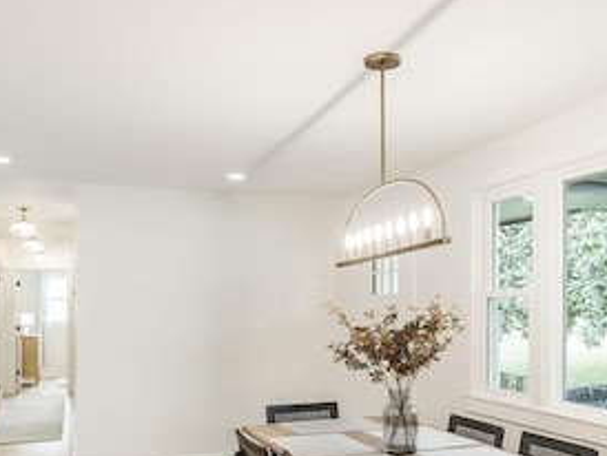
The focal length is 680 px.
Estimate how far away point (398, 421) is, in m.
2.988
